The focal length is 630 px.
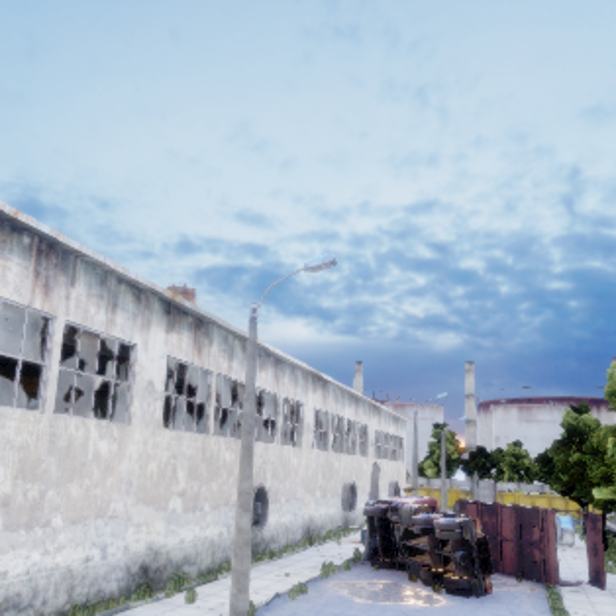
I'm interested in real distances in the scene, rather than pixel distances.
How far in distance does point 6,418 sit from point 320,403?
2703 centimetres

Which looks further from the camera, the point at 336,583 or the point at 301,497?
the point at 301,497

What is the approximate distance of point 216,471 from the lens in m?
25.4

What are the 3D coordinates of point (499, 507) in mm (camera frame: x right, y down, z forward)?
(8788, 9471, 30434)

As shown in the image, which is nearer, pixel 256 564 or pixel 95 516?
pixel 95 516

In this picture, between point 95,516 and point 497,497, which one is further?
point 497,497

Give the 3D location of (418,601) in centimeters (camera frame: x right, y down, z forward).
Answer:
(376, 1039, 2236)

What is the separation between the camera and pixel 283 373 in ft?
110

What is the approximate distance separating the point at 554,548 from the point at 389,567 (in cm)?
704

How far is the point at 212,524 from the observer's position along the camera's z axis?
24788 mm

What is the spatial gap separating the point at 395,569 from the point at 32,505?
1905 cm

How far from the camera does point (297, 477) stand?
3502cm

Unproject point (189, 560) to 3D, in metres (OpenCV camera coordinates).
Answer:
(-4.51, 9.45, 22.79)

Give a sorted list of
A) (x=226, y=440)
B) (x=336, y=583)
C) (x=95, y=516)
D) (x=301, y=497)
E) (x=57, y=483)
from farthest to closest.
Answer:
1. (x=301, y=497)
2. (x=226, y=440)
3. (x=336, y=583)
4. (x=95, y=516)
5. (x=57, y=483)

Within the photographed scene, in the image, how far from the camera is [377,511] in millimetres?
29448

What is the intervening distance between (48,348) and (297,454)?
2123 centimetres

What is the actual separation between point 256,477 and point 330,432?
13225 mm

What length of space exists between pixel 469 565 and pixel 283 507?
11.2m

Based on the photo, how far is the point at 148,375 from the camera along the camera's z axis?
20694mm

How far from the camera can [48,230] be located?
1565cm

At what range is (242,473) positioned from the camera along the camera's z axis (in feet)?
56.1

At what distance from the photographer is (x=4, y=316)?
60.1ft

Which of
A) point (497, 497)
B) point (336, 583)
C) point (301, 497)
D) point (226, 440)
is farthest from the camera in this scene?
point (497, 497)
